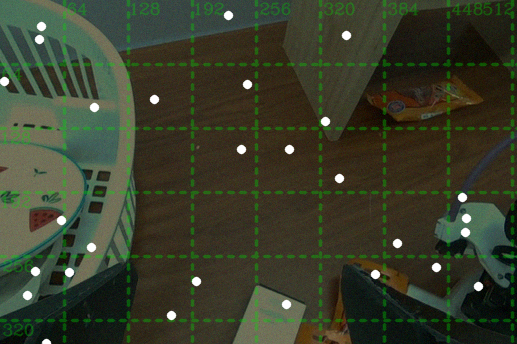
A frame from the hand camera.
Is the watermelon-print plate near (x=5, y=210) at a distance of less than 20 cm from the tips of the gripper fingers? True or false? False.
